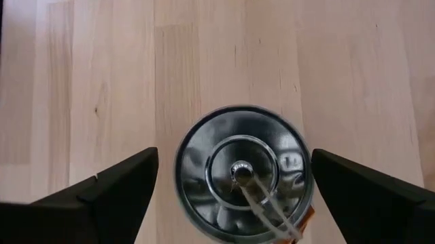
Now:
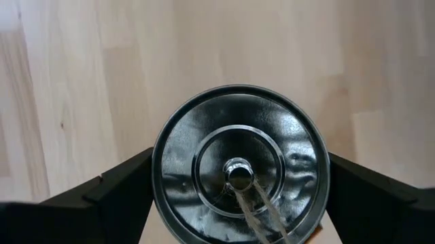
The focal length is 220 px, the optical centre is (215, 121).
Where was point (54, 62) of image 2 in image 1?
[99, 38]
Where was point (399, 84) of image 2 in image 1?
out of view
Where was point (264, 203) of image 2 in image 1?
moved
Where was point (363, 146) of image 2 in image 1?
out of view
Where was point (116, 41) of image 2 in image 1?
[172, 18]
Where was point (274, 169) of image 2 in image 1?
moved
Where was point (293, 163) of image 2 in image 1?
moved
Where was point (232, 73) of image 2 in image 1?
[312, 63]
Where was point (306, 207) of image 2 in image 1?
moved
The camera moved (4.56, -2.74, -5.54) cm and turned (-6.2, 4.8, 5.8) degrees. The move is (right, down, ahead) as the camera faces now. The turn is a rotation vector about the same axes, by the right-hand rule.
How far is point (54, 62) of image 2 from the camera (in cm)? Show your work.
In image 1: (99, 38)
Lens distortion: small
Without the rotation = (99, 38) rotated by (6.2, -4.8, -5.8) degrees = (58, 19)
Parallax in y = 19 - 62 = -43 px
Pixels from centre = 19 - 121 = -102 px
Depth = (focal length * move down - pixels from centre * move ahead) / parallax = (220 * (-2.74) - (-102) * (-5.54)) / (-43) = (-602.8 - 565.08) / (-43) = -1167.88 / (-43) = 27.2 cm
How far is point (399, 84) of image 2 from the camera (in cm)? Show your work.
In image 1: out of view, so can't triangulate
Depth: about 24.8 cm
